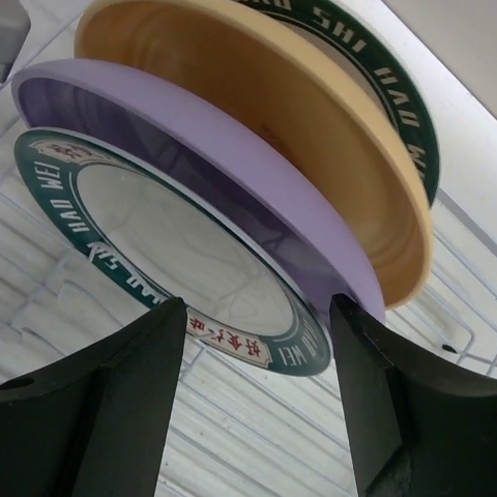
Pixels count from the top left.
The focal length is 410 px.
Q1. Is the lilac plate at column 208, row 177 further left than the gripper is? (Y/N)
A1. Y.

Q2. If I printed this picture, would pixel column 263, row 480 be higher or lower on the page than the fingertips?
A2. Lower.

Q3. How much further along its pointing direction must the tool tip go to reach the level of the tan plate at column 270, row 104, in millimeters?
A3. 82 mm.

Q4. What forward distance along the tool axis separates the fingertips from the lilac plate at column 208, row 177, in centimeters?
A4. 2.3 cm.

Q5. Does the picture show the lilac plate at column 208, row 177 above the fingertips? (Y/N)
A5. Y.

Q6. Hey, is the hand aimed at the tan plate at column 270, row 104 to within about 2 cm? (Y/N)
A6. N.

